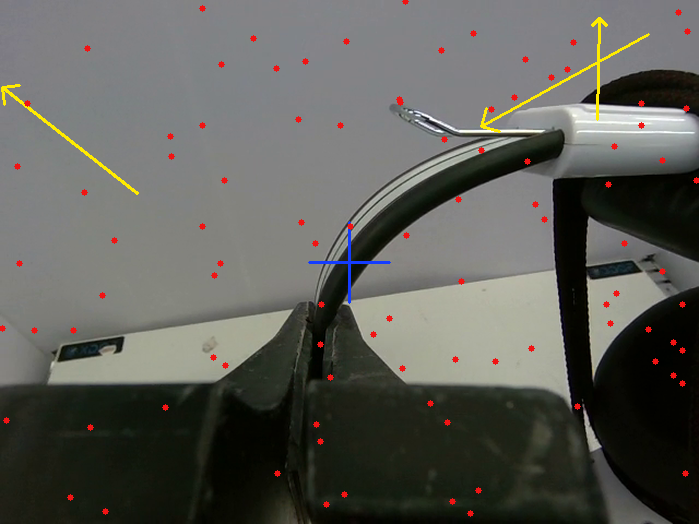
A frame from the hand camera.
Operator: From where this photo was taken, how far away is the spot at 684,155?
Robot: 4.2 in.
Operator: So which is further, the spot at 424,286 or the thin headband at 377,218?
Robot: The spot at 424,286.
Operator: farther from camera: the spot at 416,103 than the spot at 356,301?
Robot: No.
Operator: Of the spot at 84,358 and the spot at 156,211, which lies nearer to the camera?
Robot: The spot at 156,211.
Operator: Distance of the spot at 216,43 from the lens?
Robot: 17.6 in.
